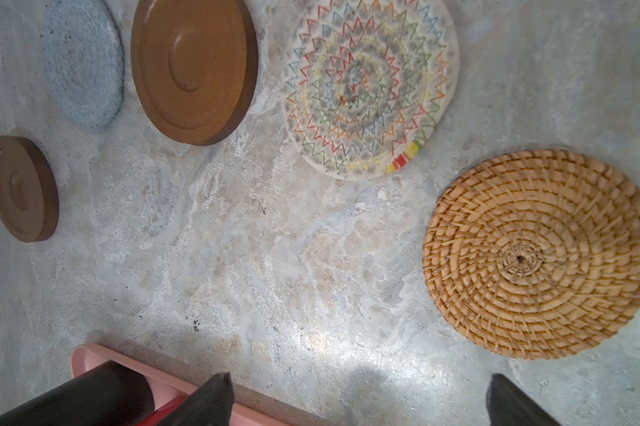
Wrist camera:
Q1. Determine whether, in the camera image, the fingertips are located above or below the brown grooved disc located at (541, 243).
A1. below

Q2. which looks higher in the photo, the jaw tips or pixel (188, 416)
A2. the jaw tips

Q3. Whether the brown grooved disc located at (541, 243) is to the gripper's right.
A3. yep

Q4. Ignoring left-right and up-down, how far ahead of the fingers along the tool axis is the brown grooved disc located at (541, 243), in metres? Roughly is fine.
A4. 0.06m

